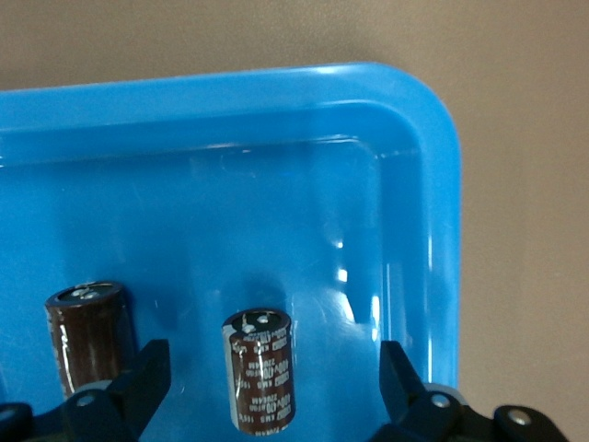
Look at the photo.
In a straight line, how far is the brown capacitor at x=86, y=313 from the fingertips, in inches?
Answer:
About 3.2 inches straight-line.
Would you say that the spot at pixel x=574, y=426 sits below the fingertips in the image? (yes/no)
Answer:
Yes.
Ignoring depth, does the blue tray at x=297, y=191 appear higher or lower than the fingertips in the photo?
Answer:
The blue tray at x=297, y=191 is higher in the photo.
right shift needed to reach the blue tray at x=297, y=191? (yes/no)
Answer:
Yes.
